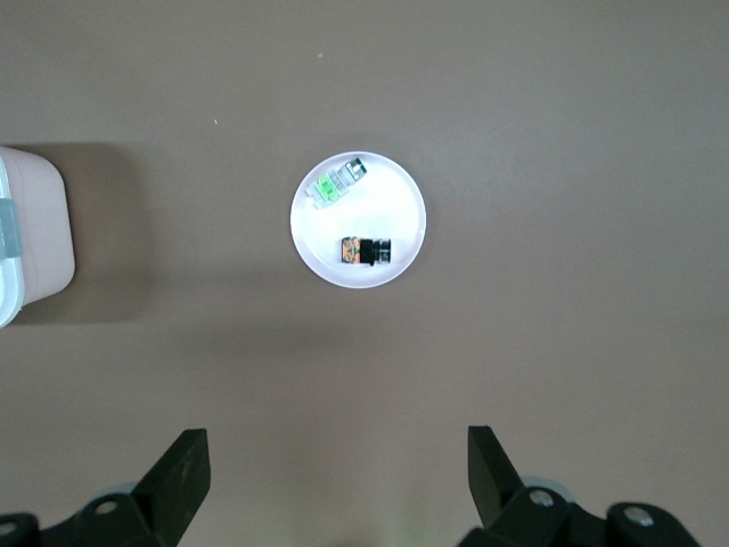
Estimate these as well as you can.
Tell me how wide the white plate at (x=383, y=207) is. 18.5 cm
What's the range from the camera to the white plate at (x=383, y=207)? Maybe 61.0 cm.
